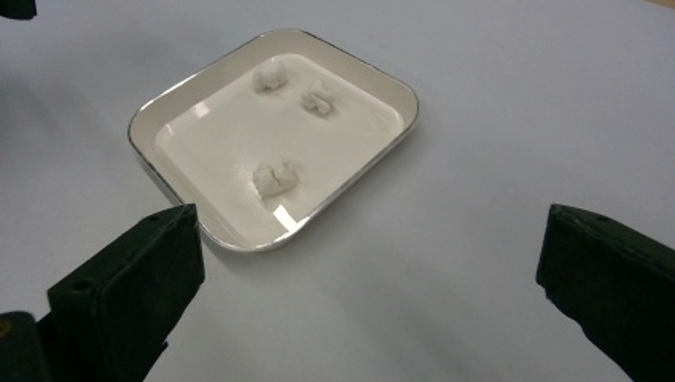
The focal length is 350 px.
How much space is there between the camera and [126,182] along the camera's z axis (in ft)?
0.73

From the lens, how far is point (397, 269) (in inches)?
6.84

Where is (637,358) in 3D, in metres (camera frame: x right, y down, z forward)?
(0.056, 0.032, 0.065)

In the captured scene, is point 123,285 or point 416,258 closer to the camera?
point 123,285

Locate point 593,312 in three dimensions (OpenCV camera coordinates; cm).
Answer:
(5.4, 2.6, 7.3)

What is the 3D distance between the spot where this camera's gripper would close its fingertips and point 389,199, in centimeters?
8.7

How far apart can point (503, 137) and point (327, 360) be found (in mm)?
165

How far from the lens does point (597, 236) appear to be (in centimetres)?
7.1

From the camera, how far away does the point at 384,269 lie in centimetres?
17.4

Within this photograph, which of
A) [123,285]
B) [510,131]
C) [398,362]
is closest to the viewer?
[123,285]

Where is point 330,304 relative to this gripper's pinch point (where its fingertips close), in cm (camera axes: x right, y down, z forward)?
(-1.2, 4.9, 5.5)

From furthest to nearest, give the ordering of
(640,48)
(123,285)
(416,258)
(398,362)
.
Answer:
(640,48)
(416,258)
(398,362)
(123,285)

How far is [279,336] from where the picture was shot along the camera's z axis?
16.1 cm

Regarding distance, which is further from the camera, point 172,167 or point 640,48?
point 640,48

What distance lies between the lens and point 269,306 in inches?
6.66

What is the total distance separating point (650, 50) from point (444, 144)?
174 mm

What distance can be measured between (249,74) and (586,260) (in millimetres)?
254

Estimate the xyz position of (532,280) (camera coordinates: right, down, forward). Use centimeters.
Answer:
(9.3, 4.3, 16.4)

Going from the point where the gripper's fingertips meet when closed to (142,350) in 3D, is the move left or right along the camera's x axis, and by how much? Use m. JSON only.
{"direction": "left", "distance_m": 0.045}

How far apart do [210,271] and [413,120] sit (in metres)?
0.14

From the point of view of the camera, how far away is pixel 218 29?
1.031 ft

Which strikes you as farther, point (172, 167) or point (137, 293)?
point (172, 167)

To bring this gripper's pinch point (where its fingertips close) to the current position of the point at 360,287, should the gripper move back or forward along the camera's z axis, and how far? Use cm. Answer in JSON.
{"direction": "forward", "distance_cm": 5.8}

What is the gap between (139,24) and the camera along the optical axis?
1.093ft

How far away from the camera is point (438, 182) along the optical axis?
0.658 ft

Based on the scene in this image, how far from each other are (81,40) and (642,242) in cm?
42.4

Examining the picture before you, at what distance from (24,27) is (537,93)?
473mm
